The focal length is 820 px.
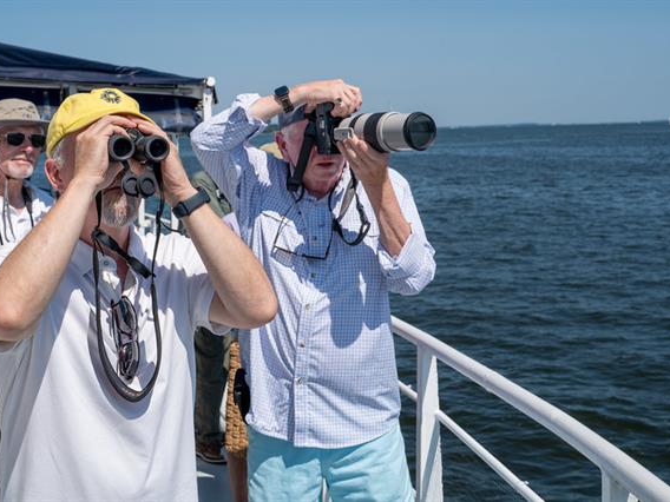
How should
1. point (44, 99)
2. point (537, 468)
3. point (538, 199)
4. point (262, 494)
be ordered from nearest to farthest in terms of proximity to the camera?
point (262, 494), point (44, 99), point (537, 468), point (538, 199)

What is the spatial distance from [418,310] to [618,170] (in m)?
36.7

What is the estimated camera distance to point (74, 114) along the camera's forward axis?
177 cm

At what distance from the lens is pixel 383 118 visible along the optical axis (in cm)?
224

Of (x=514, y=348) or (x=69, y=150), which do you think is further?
(x=514, y=348)

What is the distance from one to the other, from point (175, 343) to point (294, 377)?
1.90 feet

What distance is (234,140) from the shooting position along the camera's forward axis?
2603 millimetres

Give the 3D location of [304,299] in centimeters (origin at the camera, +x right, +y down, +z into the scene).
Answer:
(-9, 14, 239)

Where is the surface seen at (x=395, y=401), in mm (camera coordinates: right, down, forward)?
(182, 450, 2452)

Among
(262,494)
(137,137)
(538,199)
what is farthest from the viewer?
(538,199)

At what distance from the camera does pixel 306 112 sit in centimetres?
251

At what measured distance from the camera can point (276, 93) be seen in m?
2.56

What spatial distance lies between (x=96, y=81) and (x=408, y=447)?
15.5 ft

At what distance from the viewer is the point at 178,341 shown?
6.19 ft

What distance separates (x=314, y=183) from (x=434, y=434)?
1.06 metres

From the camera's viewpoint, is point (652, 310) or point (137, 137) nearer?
point (137, 137)

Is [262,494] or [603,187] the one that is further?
[603,187]

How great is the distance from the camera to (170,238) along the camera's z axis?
207cm

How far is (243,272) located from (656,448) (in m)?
7.89

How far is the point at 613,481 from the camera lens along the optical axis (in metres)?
1.67

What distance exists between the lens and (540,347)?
38.9 feet

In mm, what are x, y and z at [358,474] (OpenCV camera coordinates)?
(66, 639, 2345)
